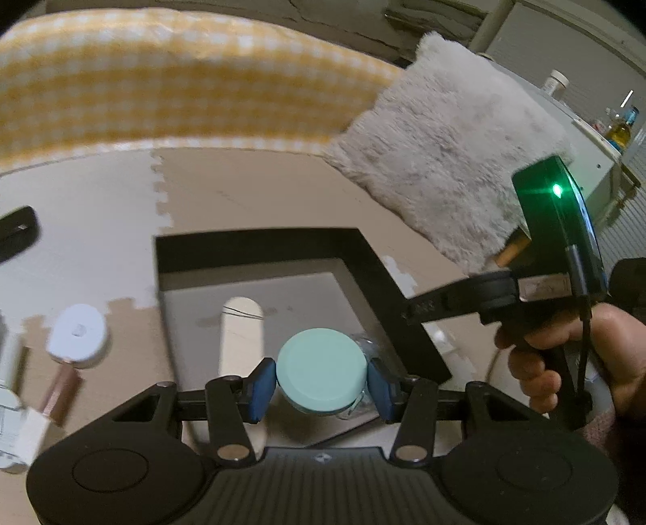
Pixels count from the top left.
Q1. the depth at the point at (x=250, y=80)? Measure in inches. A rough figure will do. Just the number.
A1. 14

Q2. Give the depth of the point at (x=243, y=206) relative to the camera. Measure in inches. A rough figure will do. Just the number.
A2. 15

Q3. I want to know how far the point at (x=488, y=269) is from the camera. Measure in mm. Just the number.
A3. 548

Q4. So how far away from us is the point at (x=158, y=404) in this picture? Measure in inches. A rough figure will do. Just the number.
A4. 3

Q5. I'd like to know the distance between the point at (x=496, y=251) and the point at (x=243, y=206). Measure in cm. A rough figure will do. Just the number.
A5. 44

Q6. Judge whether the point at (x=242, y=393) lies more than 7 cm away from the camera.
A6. yes

